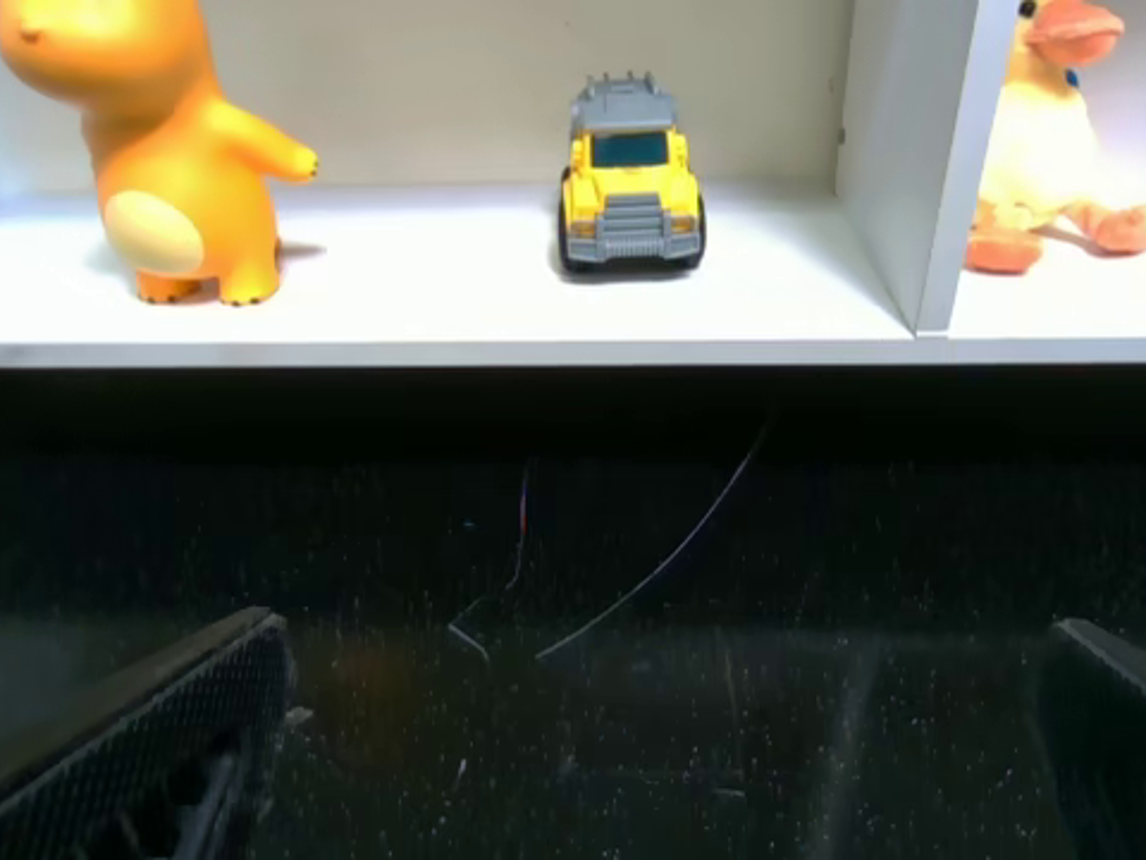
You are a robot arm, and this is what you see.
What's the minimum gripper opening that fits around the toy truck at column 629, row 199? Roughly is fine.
5 cm
